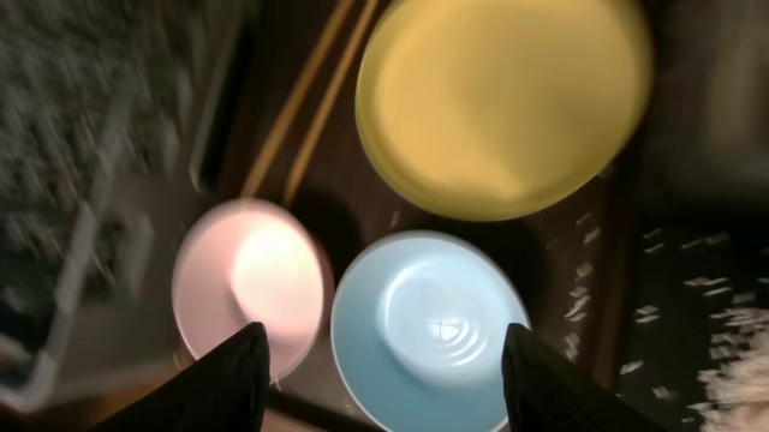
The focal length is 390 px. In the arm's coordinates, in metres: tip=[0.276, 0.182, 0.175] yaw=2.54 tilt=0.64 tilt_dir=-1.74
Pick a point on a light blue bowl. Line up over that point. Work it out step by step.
Light blue bowl: at (428, 305)
Spot straight below the gripper: (460, 303)
Gap right in the image ≈ -0.023 m
Gap up in the image ≈ -0.002 m
Image right, in the arm's axes = (cos(yaw), sin(yaw)) = (cos(2.54), sin(2.54)) = (-0.824, 0.566)
Image up, in the arm's axes = (-sin(yaw), cos(yaw)) = (-0.566, -0.824)
Move = gap right × image right + gap up × image up = -0.023 × (-0.824, 0.566) + (-0.002) × (-0.566, -0.824) = (0.020, -0.011) m
Target = tip + move = (0.276, 0.182) + (0.020, -0.011) = (0.296, 0.171) m
Distance to move = √(0.020² + (-0.011)²) = 0.023 m
Lined up before moving (within 0.02 m)? 0.023 ≥ 0.02, so no
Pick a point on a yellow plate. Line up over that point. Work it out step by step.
Yellow plate: at (502, 91)
Spot straight below the gripper: (460, 303)
Gap right in the image ≈ 0.033 m
Gap up in the image ≈ 0.149 m
Image right, in the arm's axes = (cos(yaw), sin(yaw)) = (cos(2.54), sin(2.54)) = (-0.824, 0.566)
Image up, in the arm's axes = (-sin(yaw), cos(yaw)) = (-0.566, -0.824)
Move = gap right × image right + gap up × image up = 0.033 × (-0.824, 0.566) + 0.149 × (-0.566, -0.824) = (-0.112, -0.104) m
Target = tip + move = (0.276, 0.182) + (-0.112, -0.104) = (0.164, 0.078) m
Distance to move = √((-0.112)² + (-0.104)²) = 0.153 m
Lined up before moving (within 0.02 m)? 0.153 ≥ 0.02, so no
